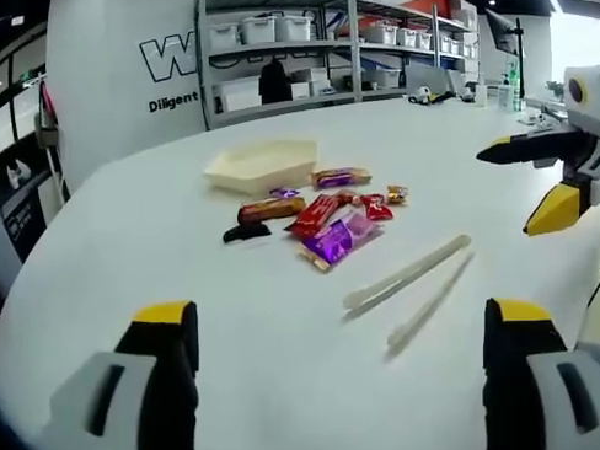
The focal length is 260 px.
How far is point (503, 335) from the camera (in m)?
0.064
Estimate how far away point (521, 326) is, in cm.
6.4
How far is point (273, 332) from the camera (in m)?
0.163
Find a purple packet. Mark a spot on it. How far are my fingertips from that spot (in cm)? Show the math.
Where the fingertips would meet: at (333, 289), depth ≈ 12.4 cm
Purple packet: at (348, 232), depth ≈ 24.8 cm
Ahead = object depth - fingertip depth = 24.8 - 12.4 = 12.4 cm
Right of the fingertips ≈ 1.2 cm
Down from the fingertips ≈ -0.9 cm
Straight-line distance = sqrt(ahead^2 + right^2 + down^2) = sqrt(12.4^2 + 1.2^2 + (-0.9)^2) = 12.5 cm
